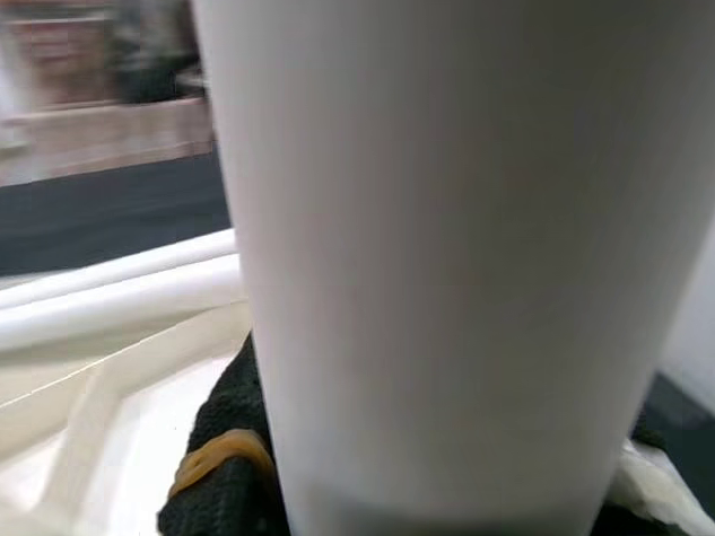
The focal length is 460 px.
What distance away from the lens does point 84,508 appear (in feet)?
0.735

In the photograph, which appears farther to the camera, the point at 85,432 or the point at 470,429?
the point at 85,432

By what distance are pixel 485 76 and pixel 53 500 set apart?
277 mm

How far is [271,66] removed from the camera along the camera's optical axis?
4.4cm

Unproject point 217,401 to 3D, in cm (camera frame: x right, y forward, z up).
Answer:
(-2.1, 7.0, -2.0)

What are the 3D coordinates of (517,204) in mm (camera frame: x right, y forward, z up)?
(16, 45, 6)

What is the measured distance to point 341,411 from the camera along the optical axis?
0.197ft

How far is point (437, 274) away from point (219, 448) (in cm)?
4.1

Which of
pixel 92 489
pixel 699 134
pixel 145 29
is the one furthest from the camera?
pixel 145 29

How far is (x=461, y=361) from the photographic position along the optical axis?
5.4cm

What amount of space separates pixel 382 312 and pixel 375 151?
1.8 centimetres

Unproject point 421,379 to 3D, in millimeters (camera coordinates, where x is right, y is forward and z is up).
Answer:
(8, 55, -13)

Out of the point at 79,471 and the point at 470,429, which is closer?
the point at 470,429

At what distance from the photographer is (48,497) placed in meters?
0.226

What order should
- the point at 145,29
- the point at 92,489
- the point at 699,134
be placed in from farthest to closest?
the point at 145,29
the point at 92,489
the point at 699,134

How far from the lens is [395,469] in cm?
6.2

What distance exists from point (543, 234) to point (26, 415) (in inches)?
12.34

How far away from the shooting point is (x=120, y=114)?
35.24 inches

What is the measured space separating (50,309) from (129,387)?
88 millimetres

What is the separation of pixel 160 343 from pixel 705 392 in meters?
0.368

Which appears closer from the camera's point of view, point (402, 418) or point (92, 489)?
point (402, 418)

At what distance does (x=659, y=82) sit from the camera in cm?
4.1

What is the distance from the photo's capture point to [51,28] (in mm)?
841
